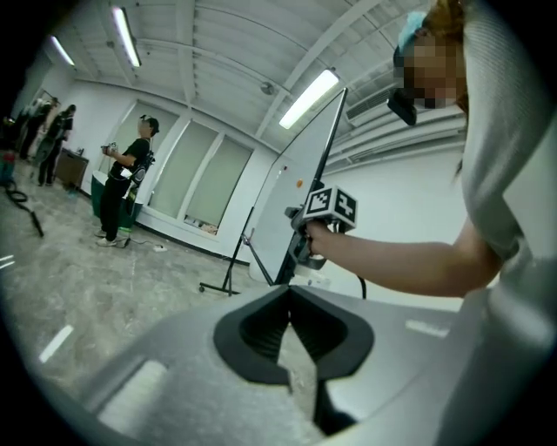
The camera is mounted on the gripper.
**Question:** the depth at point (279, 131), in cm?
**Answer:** 230.2 cm.

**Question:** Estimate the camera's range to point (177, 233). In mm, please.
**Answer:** 2106 mm.

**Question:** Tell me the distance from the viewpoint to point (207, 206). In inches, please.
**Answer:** 94.8 in.

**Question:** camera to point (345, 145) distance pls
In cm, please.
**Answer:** 164.5 cm.

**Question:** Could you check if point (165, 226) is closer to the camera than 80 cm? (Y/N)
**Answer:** N.

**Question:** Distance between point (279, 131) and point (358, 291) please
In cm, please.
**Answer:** 291.3 cm.

